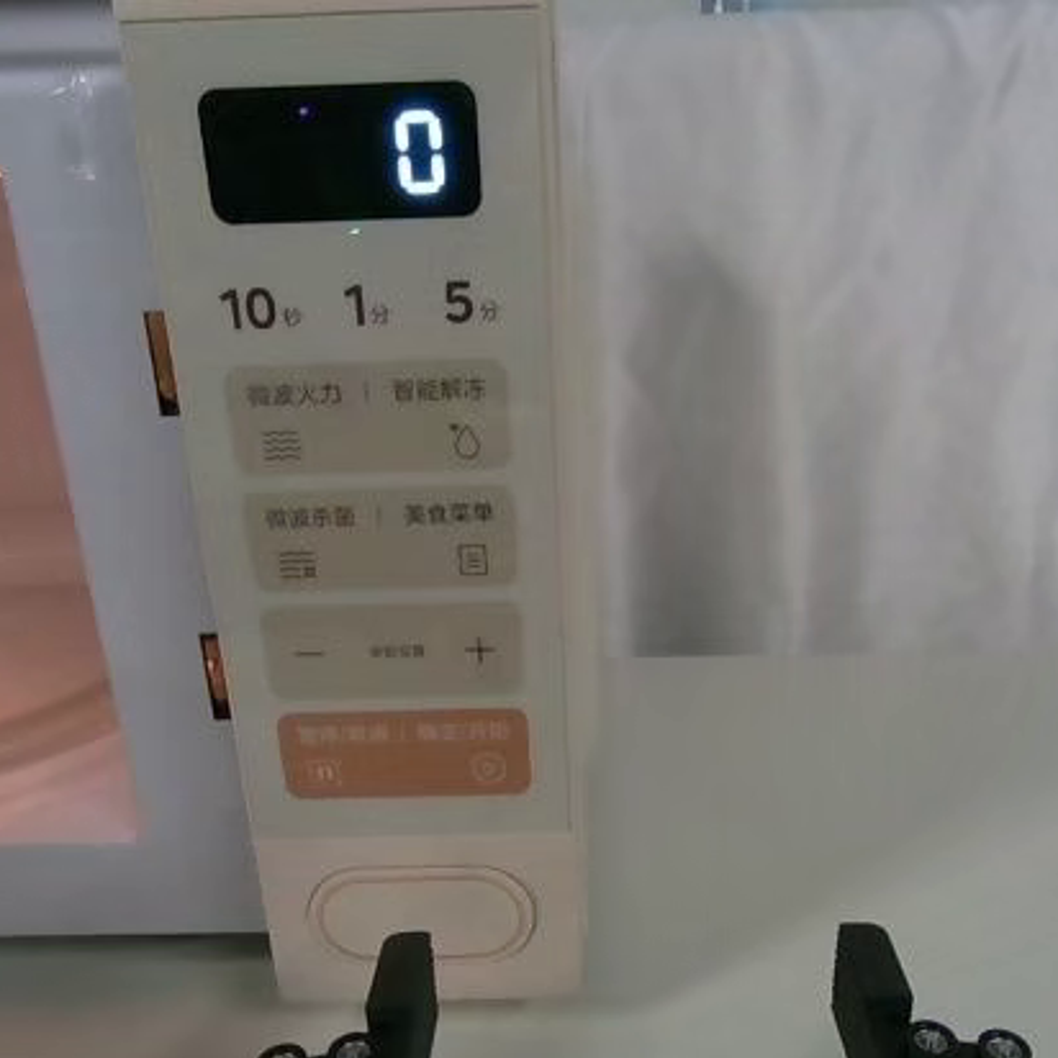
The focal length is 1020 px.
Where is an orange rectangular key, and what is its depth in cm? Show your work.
Pixel: (412, 751)
Edges: (281, 753), (530, 753)
Span in pixels = 530 − 281 = 249 px
Physical span ≈ 5.9 cm
Distance = focal length × physical span ÷ span in pixels = 1020 × 5.9 ÷ 249 = 24.2 cm
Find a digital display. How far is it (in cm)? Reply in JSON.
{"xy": [337, 152], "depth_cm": 19.2}
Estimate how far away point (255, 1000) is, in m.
0.287
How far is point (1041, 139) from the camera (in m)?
0.489
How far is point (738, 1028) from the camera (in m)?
0.277
